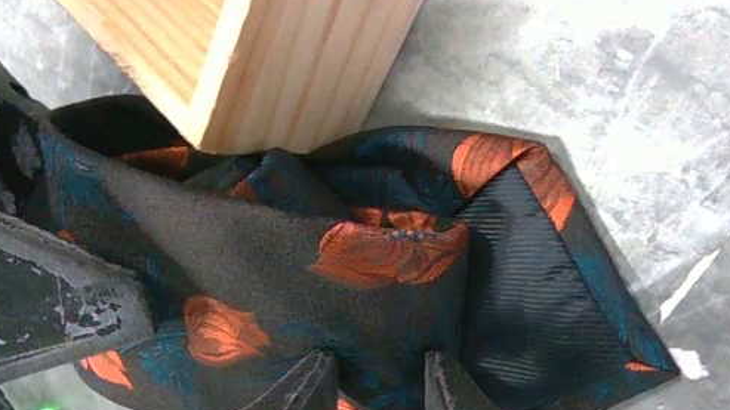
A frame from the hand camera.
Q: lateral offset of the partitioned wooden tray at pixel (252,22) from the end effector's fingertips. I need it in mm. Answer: Left by 24 mm.
